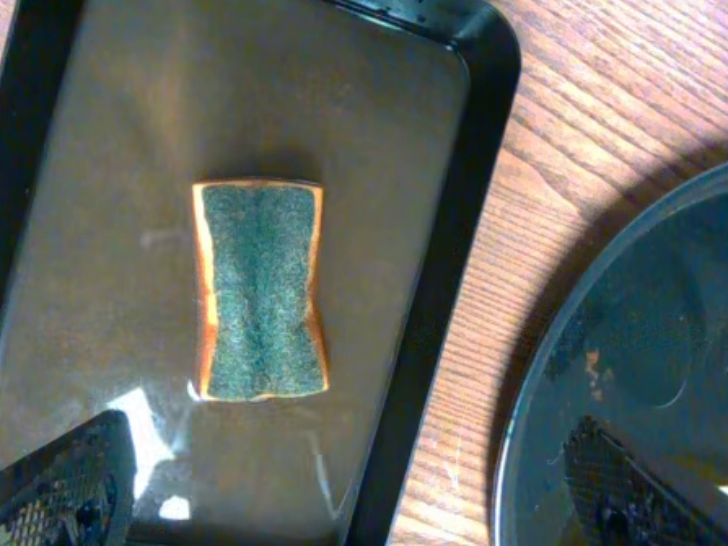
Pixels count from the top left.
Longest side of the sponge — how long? ~9.5 cm
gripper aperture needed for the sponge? ~5.0 cm
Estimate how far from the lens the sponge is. ~22.3 cm
